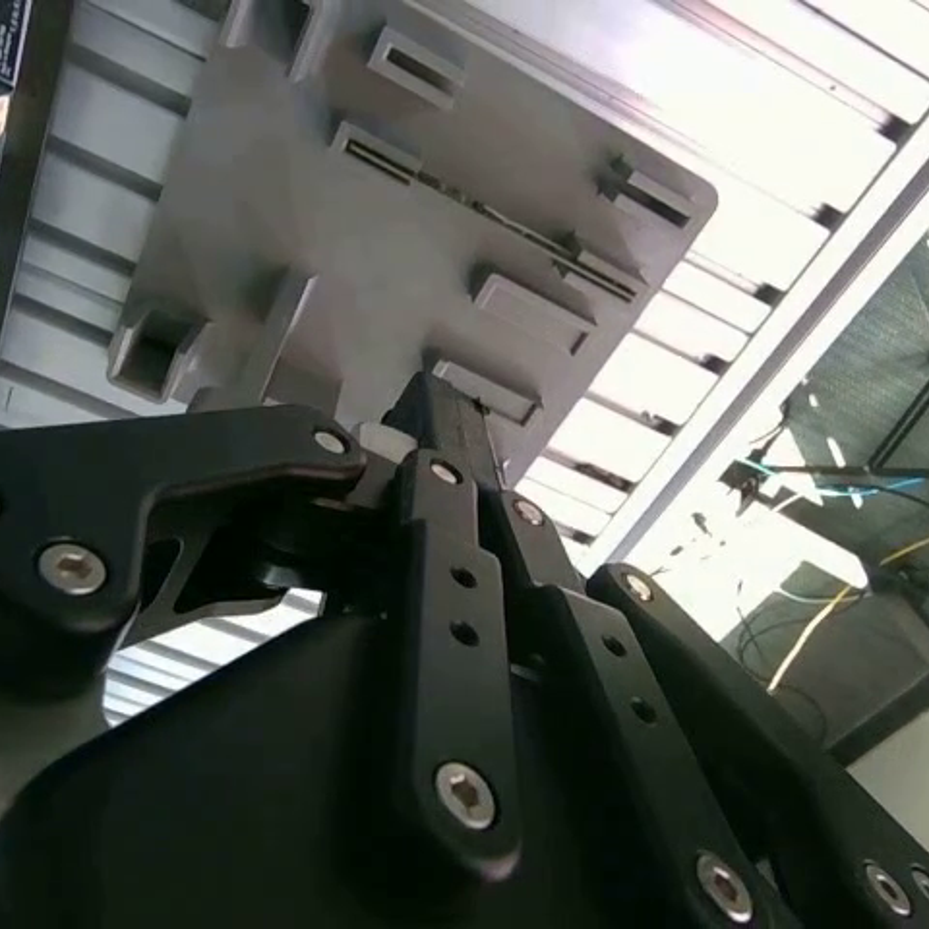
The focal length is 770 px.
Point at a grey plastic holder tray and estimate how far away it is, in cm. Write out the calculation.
Position in the image: (484, 231)
Edge pixels: (172, 160), (636, 315)
Size in the image = sqrt((636 - 172)**2 + (315 - 160)**2) = 489 px
Actual size ~ 21.7 cm
Depth = focal length * actual size / size in the image = 770 * 21.7 / 489 = 34.2 cm
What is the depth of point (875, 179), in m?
0.325
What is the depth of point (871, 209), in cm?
33.0
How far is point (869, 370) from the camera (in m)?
1.245
